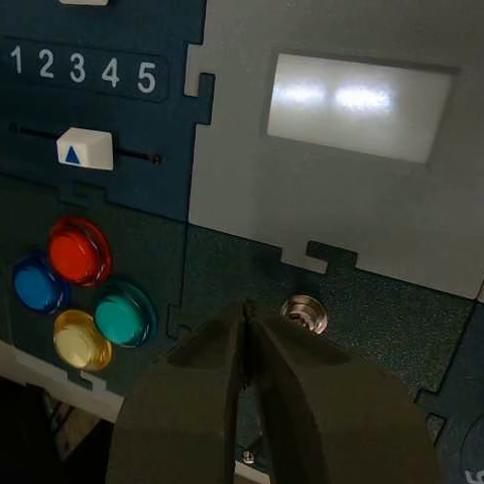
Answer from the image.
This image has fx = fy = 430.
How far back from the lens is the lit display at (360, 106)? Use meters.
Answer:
0.129
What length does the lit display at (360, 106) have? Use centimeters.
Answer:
5.1
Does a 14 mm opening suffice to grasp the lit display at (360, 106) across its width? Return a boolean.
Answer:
false
